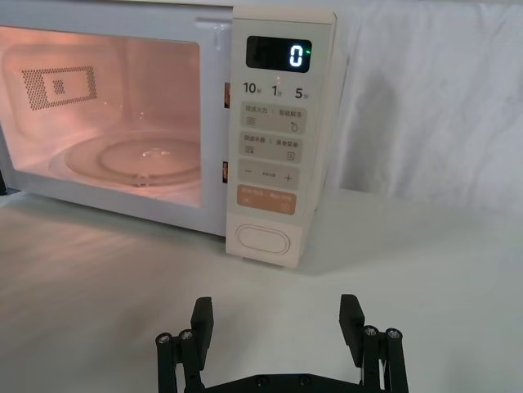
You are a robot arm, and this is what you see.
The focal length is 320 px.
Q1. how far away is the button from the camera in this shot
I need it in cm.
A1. 33.6 centimeters

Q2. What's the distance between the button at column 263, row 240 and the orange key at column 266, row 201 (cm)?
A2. 4.6 centimeters

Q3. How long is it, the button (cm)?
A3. 5.7 centimeters

